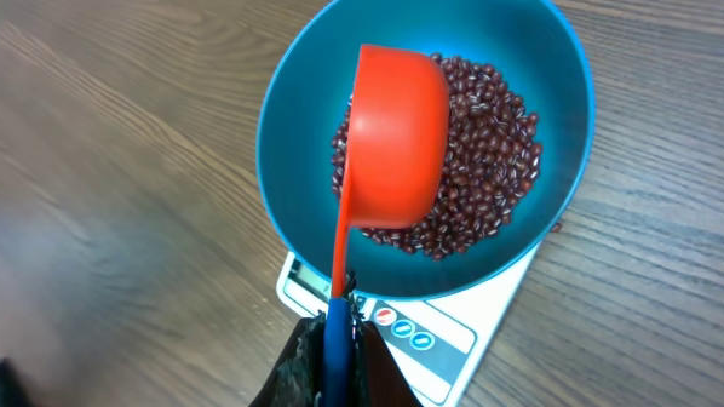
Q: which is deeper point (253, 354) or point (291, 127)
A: Point (253, 354).
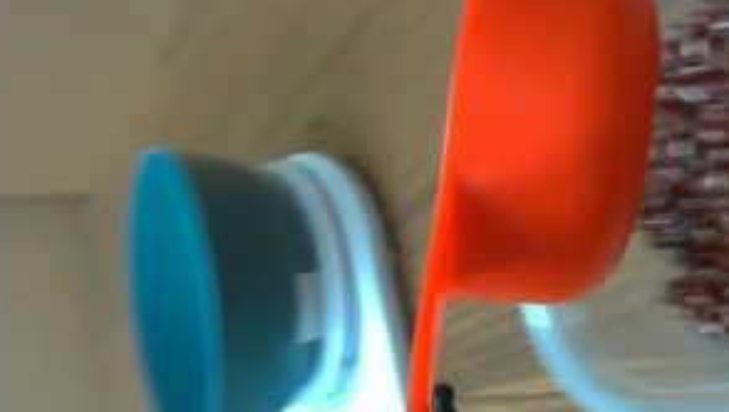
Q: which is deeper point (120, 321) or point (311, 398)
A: Point (120, 321).
